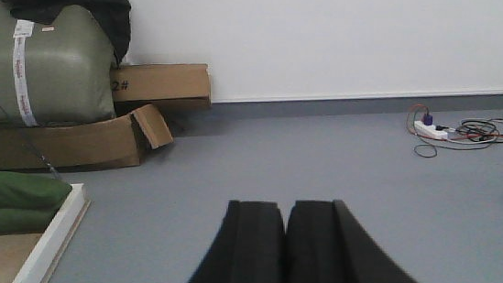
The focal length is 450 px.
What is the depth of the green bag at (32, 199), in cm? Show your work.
True size ~ 19.6 cm
Opposite edges: (32, 175), (32, 232)
Size in pixels = 232 - 175 = 57 px
Distance = focal length * true size / size in pixels = 450 * 19.6 / 57 = 154.7 cm
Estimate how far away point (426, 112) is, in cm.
253.2
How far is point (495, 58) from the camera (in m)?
2.640
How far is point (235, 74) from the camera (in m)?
2.544
